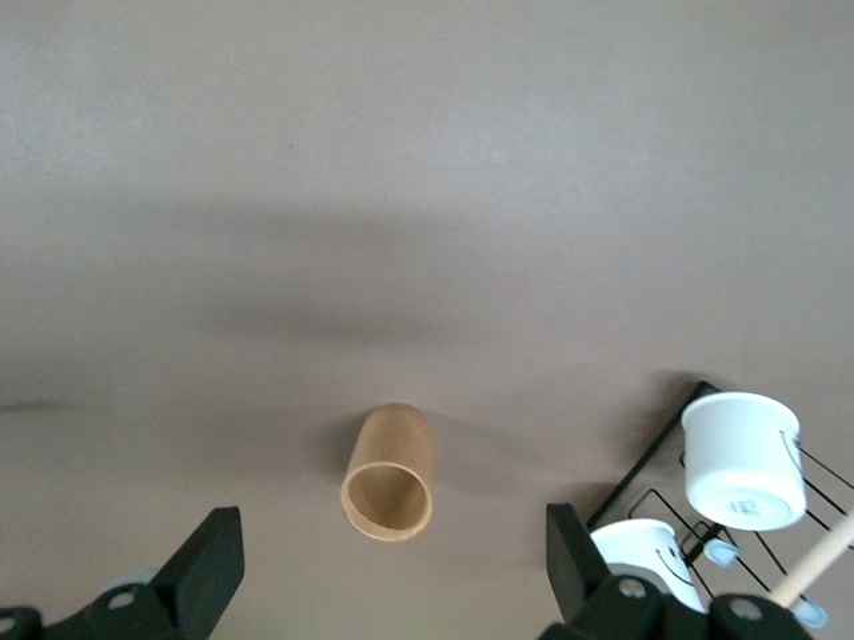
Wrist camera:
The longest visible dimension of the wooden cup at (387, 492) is 13.8 cm.
